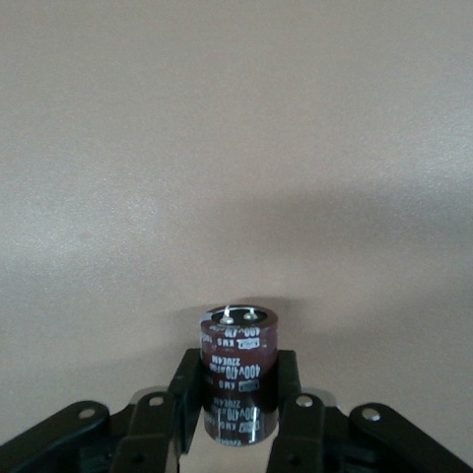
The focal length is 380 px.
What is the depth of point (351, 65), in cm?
17.6
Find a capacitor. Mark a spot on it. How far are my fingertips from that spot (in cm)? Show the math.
Where the fingertips would meet: at (239, 385), depth ≈ 16.4 cm
Capacitor: at (238, 334), depth ≈ 13.2 cm
Forward = object depth - fingertip depth = 13.2 - 16.4 = -3.2 cm
Right of the fingertips ≈ 0.2 cm
Down from the fingertips ≈ -3.0 cm
Total distance = sqrt(forward^2 + right^2 + down^2) = sqrt((-3.2)^2 + 0.2^2 + (-3.0)^2) = 4.4 cm
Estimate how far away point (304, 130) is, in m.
0.177
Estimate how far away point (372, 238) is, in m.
0.180
